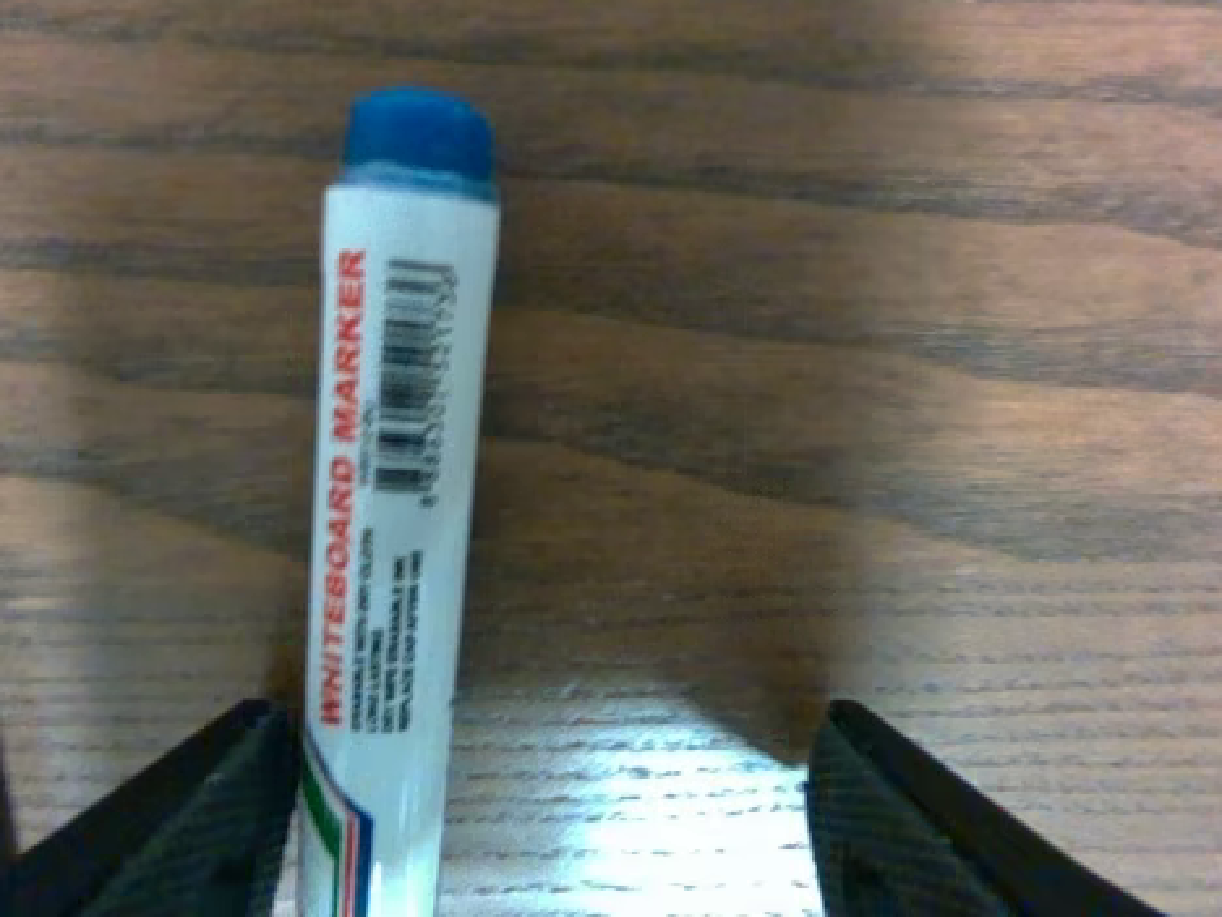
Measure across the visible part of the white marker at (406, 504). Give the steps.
Real size ≈ 1.4 cm
Opposite edges: (316, 501), (467, 507)
Size in pixels = sqrt((467 - 316)^2 + (507 - 501)^2) = 151 px
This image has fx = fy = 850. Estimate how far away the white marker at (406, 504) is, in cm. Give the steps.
Distance = focal length * real size / size in pixels = 850 * 1.4 / 151 = 7.9 cm
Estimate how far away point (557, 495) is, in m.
0.09
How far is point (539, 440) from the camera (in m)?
0.09
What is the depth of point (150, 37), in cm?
8.3
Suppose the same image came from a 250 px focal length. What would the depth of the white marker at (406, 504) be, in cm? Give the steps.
Distance = focal length * real size / size in pixels = 250 * 1.4 / 151 = 2.3 cm
